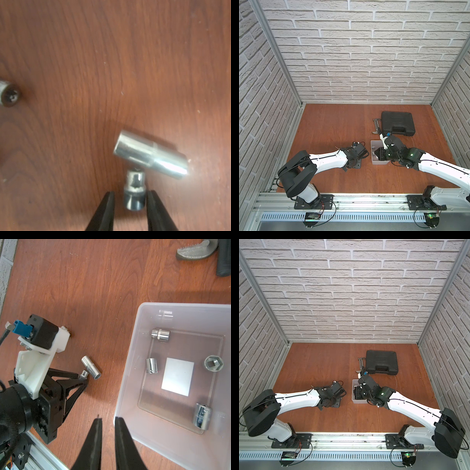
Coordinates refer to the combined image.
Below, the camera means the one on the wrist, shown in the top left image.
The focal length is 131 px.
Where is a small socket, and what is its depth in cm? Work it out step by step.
Pixel: (134, 190)
Edge pixels: (123, 189), (146, 190)
Size in pixels = √((146 − 123)² + (190 − 189)²) = 23 px
Actual size ≈ 1.6 cm
Distance = focal length × actual size / size in pixels = 131 × 1.6 / 23 = 9.1 cm
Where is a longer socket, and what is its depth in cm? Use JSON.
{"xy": [149, 156], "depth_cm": 8.7}
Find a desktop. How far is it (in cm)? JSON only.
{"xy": [149, 60], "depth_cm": 9.2}
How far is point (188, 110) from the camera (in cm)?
9.7
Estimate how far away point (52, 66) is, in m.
0.090
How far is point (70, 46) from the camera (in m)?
0.089
